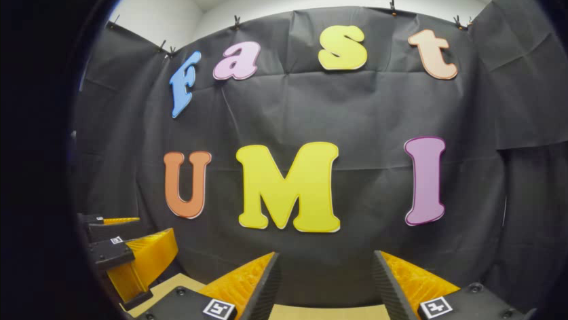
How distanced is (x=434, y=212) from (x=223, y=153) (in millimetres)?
831

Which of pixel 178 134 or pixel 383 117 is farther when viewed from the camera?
pixel 178 134

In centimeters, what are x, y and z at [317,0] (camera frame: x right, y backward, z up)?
(13.5, -99.4, 117.9)

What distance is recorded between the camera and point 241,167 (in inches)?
31.89

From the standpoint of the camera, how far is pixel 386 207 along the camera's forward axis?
23.59 inches

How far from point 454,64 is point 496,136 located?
432 mm

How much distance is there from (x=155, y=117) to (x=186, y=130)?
1.074ft

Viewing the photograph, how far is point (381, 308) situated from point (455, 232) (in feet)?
1.415

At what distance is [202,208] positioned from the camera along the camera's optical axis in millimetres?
847

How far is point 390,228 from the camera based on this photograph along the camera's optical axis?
58.4 cm

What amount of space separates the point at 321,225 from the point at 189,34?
1970 millimetres

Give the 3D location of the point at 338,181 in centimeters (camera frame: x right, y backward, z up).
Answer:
(17.6, -67.5, -7.9)

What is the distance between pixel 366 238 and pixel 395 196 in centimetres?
17.9

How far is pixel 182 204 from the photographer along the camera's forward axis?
88.9 centimetres

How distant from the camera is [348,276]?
59.9 centimetres

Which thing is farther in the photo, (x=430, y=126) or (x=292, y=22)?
(x=292, y=22)

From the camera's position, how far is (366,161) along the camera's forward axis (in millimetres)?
658

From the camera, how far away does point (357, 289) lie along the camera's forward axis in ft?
1.912

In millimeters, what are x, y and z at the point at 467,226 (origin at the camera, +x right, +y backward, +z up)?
(649, -516, -287)

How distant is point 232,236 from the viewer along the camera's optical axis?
2.508ft

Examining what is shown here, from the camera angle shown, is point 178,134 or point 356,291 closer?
point 356,291
